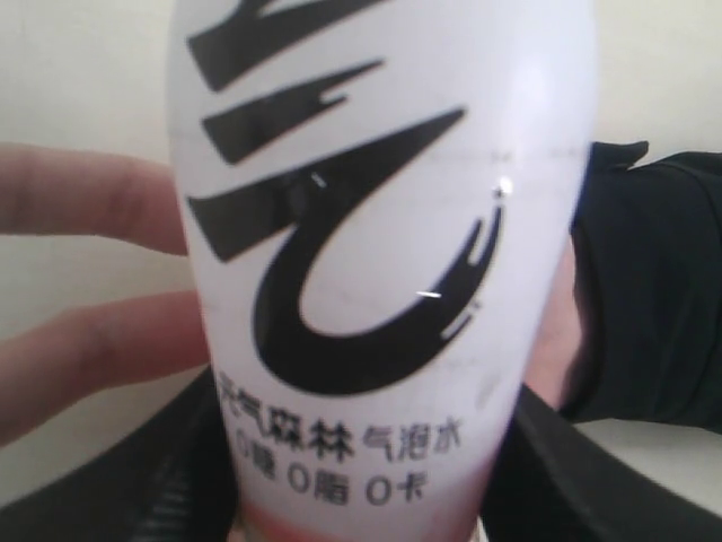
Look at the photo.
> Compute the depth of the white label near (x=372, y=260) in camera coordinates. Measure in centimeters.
About 6.1 centimeters from the camera.
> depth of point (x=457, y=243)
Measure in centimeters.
It's roughly 6.1 centimeters from the lens.
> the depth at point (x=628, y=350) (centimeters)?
Around 17.5 centimeters.
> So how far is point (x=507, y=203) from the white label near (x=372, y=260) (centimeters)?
~1.6 centimeters
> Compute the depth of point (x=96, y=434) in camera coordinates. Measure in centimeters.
I'd estimate 16.2 centimeters.
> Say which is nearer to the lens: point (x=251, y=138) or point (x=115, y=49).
Closer: point (x=251, y=138)
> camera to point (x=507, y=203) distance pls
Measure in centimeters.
That's 6.1 centimeters.
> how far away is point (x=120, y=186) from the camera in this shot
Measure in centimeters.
11.3 centimeters or so.
